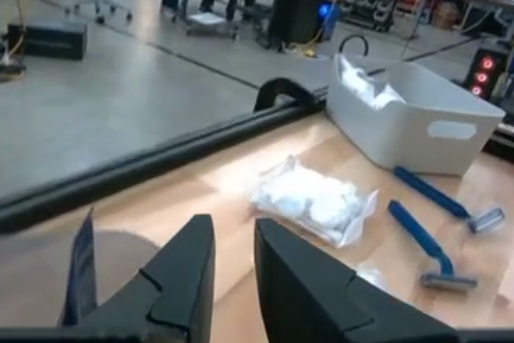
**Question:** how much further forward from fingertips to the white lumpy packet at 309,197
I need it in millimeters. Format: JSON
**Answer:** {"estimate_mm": 254}

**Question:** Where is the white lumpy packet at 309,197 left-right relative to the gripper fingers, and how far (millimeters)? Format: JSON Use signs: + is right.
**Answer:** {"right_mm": 88}

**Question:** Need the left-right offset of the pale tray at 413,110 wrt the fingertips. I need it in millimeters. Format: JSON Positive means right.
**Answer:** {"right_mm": 218}

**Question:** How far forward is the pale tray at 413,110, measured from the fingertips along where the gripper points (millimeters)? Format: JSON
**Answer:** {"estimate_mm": 361}

